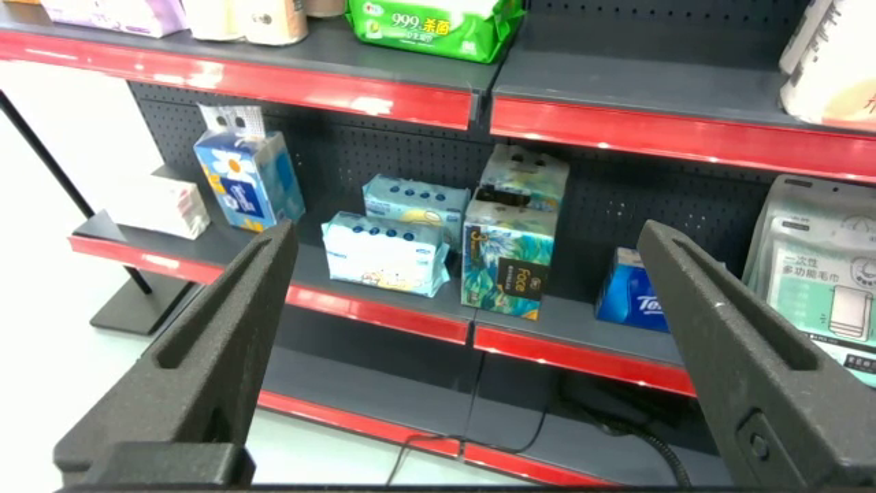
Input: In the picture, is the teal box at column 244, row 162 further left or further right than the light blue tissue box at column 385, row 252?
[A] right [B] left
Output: B
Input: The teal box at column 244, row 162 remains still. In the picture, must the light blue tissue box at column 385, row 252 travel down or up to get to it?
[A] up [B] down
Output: A
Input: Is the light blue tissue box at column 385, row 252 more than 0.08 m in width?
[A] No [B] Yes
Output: B
